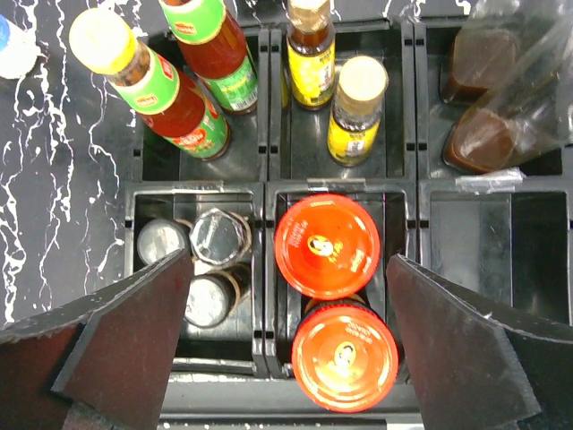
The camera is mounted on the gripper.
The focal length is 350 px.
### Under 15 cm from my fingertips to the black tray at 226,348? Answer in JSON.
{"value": false}

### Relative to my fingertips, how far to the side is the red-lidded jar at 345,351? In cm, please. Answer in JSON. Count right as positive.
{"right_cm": 3.6}

